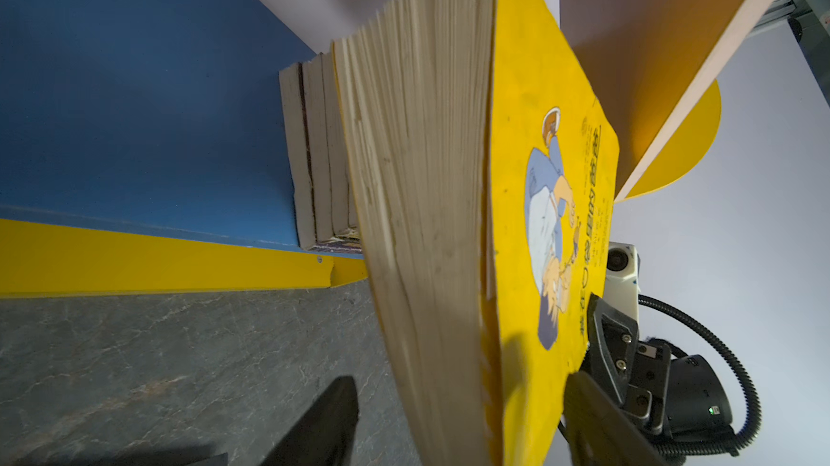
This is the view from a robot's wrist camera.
pixel of the yellow book = (536, 179)
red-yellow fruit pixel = Can't see any red-yellow fruit.
